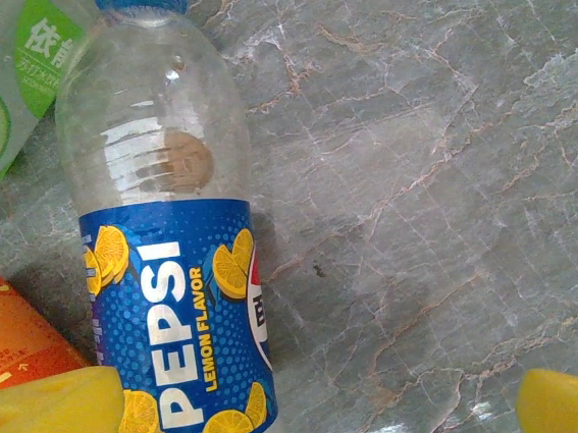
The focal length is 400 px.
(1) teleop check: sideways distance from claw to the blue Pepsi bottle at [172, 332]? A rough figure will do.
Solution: 4 cm left to line up with the blue Pepsi bottle at [172, 332].
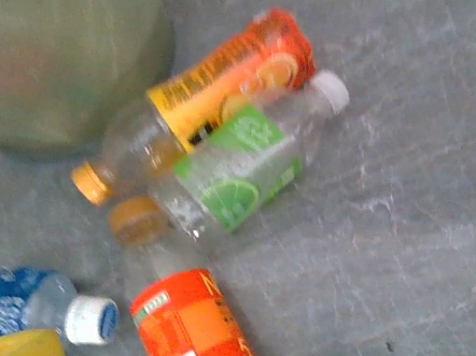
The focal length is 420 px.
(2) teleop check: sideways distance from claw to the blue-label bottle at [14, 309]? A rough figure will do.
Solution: 16 cm left to line up with the blue-label bottle at [14, 309].
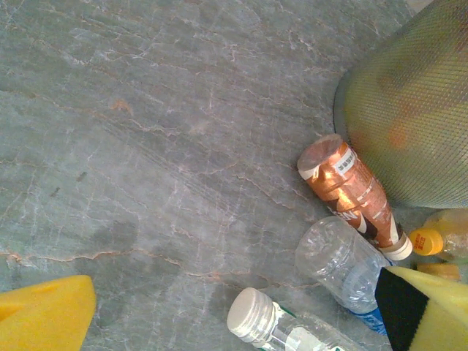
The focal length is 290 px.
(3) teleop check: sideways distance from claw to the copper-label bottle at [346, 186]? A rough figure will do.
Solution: 10 cm right to line up with the copper-label bottle at [346, 186].
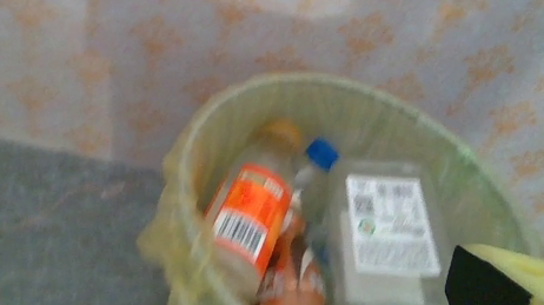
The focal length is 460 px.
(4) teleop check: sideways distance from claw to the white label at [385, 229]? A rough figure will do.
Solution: 13 cm right to line up with the white label at [385, 229].
